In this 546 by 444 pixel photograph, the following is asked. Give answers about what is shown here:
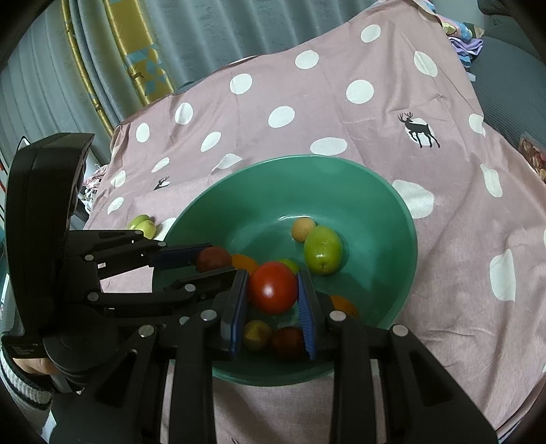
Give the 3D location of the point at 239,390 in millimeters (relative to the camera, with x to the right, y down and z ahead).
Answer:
(-29, 139, 131)

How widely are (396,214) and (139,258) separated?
193 millimetres

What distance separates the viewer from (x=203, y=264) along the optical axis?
6.00 inches

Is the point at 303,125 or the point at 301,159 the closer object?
the point at 301,159

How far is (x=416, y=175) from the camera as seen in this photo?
0.835ft

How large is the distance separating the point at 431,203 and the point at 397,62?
0.348 metres

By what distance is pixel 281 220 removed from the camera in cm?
24.8

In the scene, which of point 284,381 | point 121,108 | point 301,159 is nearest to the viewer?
point 284,381

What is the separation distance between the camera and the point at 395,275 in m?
0.126

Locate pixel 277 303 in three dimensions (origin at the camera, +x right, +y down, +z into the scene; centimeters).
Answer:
(0.2, 4.1, 10.2)

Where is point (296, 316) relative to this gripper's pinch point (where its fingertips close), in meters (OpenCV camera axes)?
(0.018, 0.045, 0.042)

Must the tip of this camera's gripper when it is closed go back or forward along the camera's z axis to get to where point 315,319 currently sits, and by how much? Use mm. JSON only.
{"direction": "back", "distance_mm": 52}

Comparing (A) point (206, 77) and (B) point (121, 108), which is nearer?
(A) point (206, 77)

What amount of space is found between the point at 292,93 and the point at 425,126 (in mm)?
328

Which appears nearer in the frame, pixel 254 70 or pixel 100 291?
pixel 100 291

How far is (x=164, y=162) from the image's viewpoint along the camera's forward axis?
58.0cm

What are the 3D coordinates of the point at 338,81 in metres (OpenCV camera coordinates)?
(0.155, -0.342, 0.407)

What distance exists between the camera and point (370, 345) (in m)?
0.063

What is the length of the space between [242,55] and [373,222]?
982mm

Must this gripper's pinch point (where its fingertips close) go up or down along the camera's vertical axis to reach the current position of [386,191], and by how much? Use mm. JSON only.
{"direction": "up", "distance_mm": 61}

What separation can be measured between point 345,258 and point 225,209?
0.457 ft

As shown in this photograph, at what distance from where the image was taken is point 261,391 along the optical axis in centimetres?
12.8

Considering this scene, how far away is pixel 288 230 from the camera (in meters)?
0.240

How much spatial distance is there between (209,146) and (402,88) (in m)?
0.495

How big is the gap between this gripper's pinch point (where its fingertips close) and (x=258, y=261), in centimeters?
9.7

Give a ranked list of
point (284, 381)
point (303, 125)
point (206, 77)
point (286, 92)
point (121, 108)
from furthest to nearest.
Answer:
point (121, 108)
point (206, 77)
point (286, 92)
point (303, 125)
point (284, 381)

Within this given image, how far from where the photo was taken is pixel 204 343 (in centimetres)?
6.3
